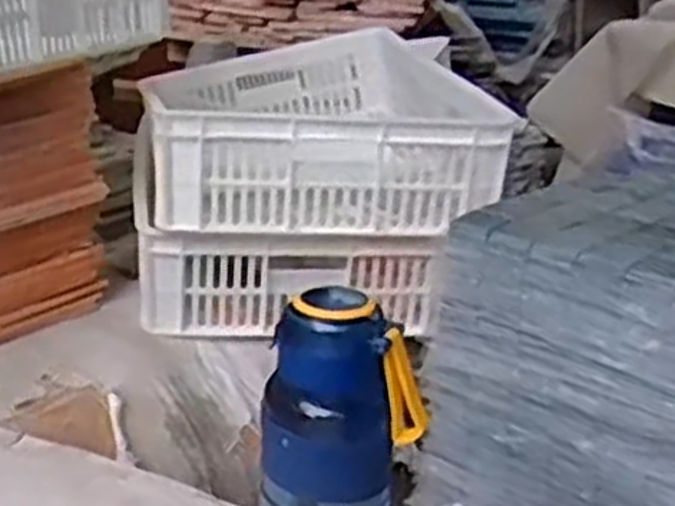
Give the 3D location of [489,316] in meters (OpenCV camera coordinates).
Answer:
(0.159, 0.068, 1.099)

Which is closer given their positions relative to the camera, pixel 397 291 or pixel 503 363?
pixel 503 363

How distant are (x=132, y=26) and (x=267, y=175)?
29.1cm

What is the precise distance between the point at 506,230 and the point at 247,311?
31.4 centimetres

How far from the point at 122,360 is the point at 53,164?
0.781ft

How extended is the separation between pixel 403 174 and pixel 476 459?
1.088 feet

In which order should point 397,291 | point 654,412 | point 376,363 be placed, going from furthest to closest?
point 397,291 → point 654,412 → point 376,363

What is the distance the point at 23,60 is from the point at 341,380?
0.625 meters

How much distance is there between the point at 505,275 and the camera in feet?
3.544

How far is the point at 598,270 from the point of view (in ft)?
3.431

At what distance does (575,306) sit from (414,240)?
0.223 meters

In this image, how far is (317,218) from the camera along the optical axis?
115.3 centimetres

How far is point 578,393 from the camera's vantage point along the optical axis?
3.476ft

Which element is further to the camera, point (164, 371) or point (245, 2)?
point (245, 2)

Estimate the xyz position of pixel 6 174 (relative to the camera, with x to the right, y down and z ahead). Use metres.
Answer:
(-0.364, -0.087, 1.071)

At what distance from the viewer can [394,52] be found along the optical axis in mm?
1546

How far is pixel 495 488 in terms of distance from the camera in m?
1.148

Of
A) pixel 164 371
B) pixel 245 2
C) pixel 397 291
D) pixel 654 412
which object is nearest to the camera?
pixel 654 412

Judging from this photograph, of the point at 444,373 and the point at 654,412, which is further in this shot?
the point at 444,373

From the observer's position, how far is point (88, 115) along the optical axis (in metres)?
1.143

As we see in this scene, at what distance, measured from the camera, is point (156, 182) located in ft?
3.647

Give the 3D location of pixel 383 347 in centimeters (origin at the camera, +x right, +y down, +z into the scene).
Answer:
(2.6, 5.6, 60.1)

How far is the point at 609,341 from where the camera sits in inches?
40.59
